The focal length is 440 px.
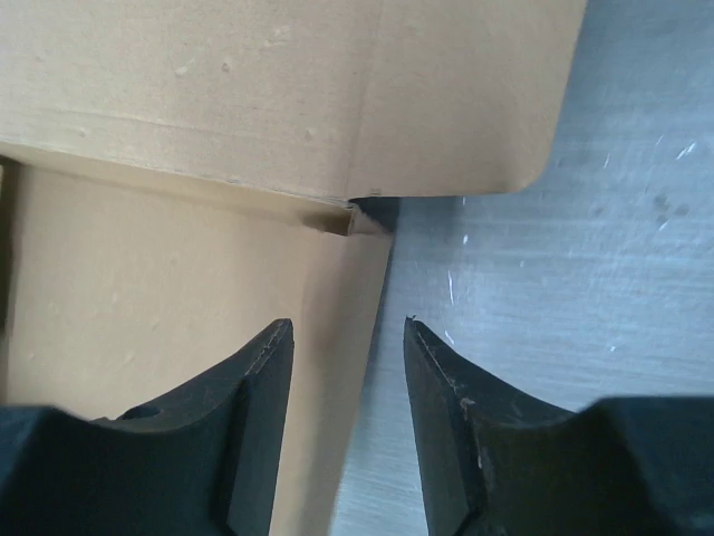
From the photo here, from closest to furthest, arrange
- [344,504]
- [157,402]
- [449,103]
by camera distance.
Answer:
[157,402]
[449,103]
[344,504]

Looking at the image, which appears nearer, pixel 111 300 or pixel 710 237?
pixel 710 237

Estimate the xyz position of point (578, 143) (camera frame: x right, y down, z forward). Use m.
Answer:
(0.089, -0.051, 0.170)

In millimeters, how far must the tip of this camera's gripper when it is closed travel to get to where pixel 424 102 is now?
84

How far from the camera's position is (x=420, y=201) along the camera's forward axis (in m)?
0.199

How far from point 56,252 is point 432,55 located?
0.254m

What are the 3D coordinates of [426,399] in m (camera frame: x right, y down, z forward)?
(0.017, 0.029, 0.100)

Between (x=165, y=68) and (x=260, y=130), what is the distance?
0.049 m

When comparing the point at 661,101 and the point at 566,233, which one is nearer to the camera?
the point at 661,101

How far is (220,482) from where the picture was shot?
6.9cm

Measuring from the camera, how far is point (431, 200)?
0.646ft

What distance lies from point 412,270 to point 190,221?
12.3 cm

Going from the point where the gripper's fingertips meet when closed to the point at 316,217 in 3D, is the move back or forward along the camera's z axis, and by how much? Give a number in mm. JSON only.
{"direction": "forward", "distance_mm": 49}

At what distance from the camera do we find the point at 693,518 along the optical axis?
2.9 cm

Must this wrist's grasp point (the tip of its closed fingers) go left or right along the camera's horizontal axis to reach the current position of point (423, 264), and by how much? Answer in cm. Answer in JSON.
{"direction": "right", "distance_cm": 3.7}

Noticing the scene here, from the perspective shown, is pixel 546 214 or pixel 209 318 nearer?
pixel 546 214

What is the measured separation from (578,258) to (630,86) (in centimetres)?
6.8

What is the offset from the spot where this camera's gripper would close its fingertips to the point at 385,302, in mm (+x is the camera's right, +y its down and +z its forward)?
(20, -3, 74)

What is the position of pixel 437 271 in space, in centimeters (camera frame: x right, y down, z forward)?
(4.1, -0.1, 20.8)

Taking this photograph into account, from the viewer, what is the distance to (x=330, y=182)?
0.546ft

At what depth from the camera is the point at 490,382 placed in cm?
8.9

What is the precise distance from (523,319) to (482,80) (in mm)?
108

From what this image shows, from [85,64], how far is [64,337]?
0.182 meters

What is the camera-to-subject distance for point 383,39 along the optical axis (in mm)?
155

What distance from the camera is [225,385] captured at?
0.088 metres

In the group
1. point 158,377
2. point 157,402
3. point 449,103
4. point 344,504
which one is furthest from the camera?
point 344,504

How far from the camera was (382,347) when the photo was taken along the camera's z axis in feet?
0.765
